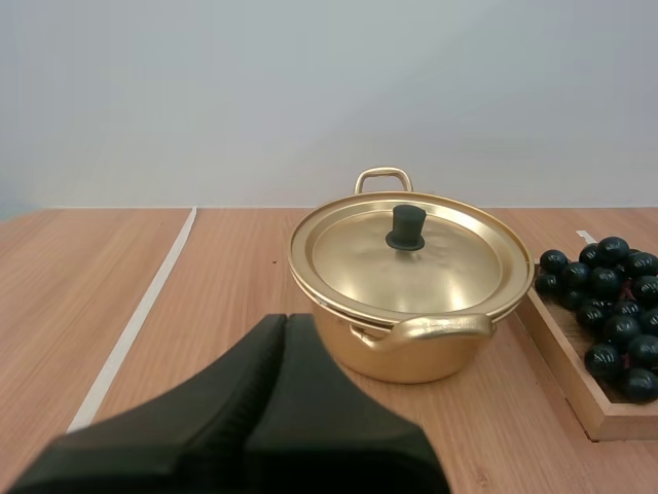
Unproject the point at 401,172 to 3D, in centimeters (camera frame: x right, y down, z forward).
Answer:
(5.9, -6.6, 36.1)

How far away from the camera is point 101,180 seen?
0.477m

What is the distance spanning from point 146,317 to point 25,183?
11.70 inches

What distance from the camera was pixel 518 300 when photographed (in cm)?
24.1

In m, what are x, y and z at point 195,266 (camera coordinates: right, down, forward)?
(-0.138, 0.020, 0.392)

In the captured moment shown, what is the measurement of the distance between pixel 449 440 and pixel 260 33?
391mm

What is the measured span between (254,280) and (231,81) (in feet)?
0.698

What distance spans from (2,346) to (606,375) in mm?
423

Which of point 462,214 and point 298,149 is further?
point 298,149

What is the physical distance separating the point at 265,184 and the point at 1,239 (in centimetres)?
29.1

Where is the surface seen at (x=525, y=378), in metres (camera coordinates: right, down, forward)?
(0.135, 0.094, 0.282)

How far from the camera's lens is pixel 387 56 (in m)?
0.408

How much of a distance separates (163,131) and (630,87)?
51.6 cm

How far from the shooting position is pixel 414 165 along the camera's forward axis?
476 mm

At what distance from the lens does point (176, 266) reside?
391mm

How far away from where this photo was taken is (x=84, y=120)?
0.438m

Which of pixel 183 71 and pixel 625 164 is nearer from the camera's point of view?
pixel 183 71

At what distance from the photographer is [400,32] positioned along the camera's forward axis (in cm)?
39.6

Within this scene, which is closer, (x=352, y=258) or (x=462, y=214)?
(x=352, y=258)

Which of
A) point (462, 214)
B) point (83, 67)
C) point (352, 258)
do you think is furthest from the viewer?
point (83, 67)

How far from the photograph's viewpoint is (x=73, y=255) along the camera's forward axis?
404mm

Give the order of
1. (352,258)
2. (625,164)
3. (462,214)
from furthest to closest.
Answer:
(625,164) → (462,214) → (352,258)

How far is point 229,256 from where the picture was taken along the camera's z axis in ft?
1.330
